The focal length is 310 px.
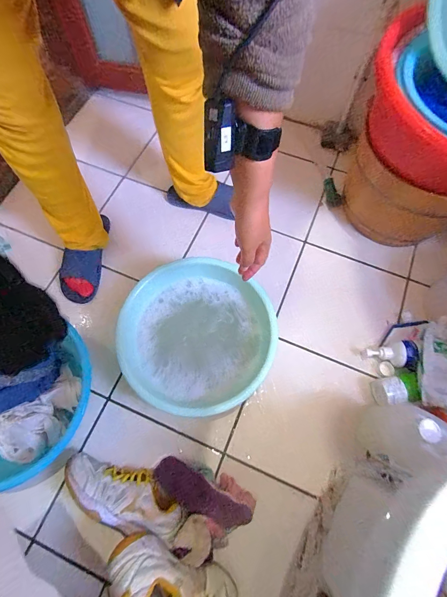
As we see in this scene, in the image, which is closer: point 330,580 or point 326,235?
point 330,580

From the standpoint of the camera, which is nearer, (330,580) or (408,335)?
(330,580)

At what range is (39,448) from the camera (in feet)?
2.170

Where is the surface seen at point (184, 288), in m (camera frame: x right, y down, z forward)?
(-0.103, -0.027, 0.805)

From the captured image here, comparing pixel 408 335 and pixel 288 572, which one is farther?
pixel 408 335

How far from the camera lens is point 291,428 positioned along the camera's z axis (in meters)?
0.775

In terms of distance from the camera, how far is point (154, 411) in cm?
74.0

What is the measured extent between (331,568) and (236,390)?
0.391 metres

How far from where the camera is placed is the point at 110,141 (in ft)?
3.724

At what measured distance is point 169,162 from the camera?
0.822m

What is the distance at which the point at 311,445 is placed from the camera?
0.751m

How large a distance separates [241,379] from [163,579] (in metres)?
0.375

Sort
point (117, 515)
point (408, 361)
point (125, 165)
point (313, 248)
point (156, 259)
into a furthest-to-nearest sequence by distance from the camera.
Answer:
point (125, 165), point (156, 259), point (313, 248), point (408, 361), point (117, 515)

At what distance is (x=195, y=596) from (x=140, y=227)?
949 millimetres

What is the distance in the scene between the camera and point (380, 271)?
2.911ft

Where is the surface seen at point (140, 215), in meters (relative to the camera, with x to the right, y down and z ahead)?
(-0.285, -0.285, 1.051)

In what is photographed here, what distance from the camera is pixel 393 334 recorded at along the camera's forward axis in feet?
2.611

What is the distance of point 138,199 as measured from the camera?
1.044 meters

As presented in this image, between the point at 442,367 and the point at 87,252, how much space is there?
949mm

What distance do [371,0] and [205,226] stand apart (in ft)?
2.276

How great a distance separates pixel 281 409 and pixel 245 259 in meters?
0.488

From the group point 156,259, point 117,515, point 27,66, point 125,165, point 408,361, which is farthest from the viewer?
point 125,165

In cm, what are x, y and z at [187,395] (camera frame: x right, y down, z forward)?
(-8.2, 22.3, 70.7)
